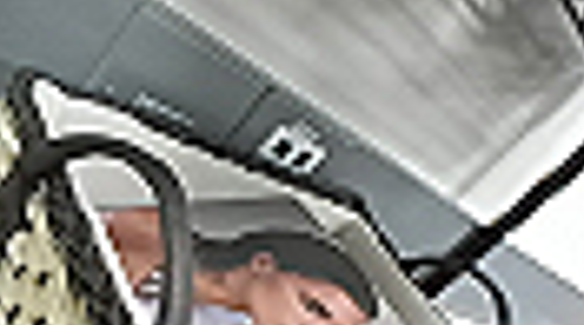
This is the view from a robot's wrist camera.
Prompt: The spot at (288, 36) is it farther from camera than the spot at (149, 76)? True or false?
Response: true

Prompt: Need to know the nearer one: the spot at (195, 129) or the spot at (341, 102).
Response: the spot at (195, 129)

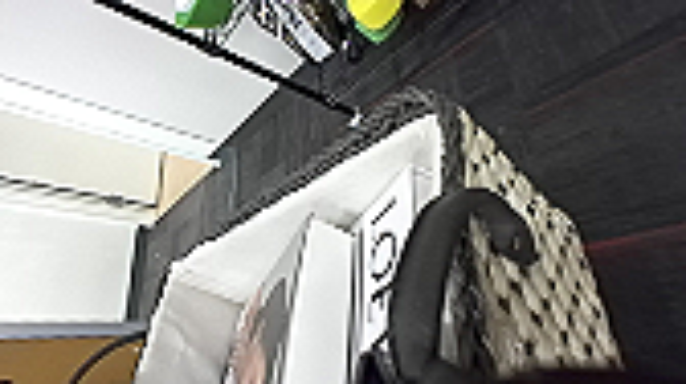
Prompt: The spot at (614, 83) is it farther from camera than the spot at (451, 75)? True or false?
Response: false

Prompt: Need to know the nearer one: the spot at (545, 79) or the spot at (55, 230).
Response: the spot at (545, 79)

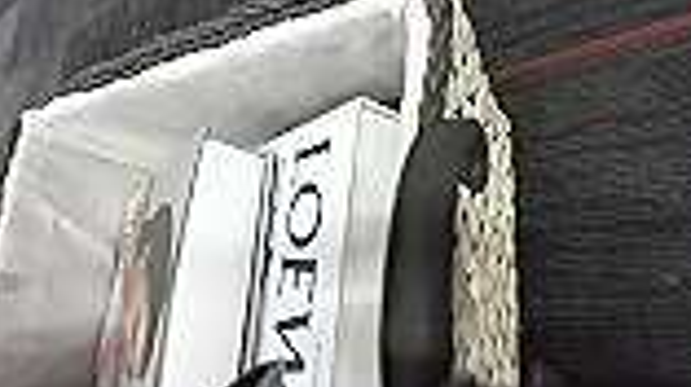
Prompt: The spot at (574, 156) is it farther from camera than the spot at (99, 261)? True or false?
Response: false

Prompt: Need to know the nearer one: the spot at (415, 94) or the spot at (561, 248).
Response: the spot at (415, 94)

